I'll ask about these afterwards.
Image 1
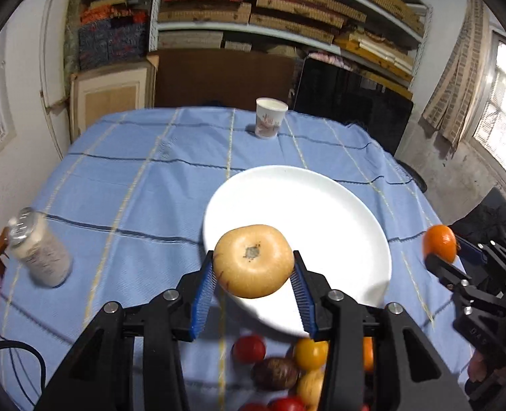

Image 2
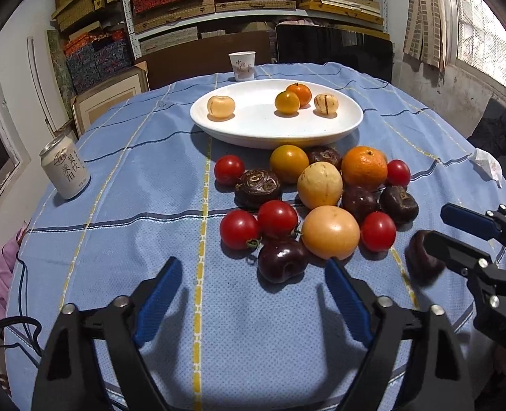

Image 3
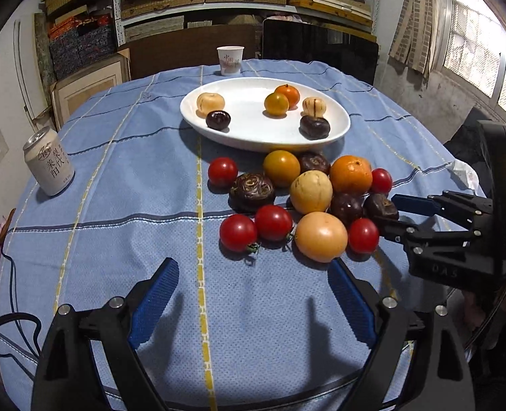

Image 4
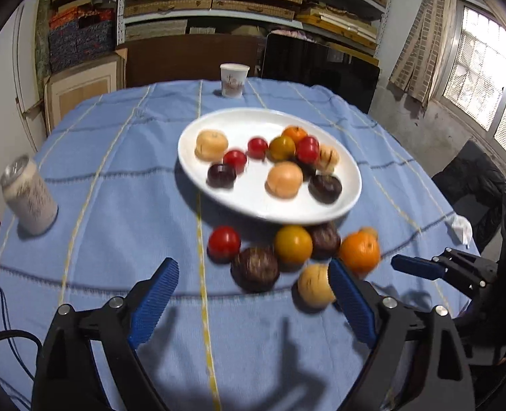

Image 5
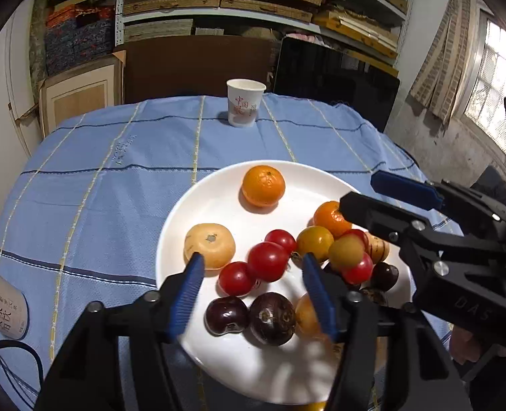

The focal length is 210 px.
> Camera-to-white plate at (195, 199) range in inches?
Around 7.8 inches
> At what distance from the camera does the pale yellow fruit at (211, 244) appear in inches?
Around 6.2 inches
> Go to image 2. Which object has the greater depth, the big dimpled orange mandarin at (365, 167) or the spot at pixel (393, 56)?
The spot at pixel (393, 56)
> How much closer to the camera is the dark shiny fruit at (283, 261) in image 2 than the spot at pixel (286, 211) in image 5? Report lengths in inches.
4.5 inches
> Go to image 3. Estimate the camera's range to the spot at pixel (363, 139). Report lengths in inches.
Around 11.2 inches
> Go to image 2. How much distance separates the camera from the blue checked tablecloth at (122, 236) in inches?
Around 6.8 inches
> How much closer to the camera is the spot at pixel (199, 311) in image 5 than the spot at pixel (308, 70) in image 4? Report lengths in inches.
39.0 inches
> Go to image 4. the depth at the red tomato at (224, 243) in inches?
Around 6.9 inches
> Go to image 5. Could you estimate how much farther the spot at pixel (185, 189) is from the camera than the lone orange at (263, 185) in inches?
Around 1.5 inches
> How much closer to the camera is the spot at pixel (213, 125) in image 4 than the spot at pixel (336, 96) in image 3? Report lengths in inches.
3.2 inches
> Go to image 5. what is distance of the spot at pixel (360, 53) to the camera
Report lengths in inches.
Around 39.7 inches
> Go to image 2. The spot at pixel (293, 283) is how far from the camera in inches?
Around 5.3 inches
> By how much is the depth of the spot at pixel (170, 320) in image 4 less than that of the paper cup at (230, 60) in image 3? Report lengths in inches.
11.8 inches
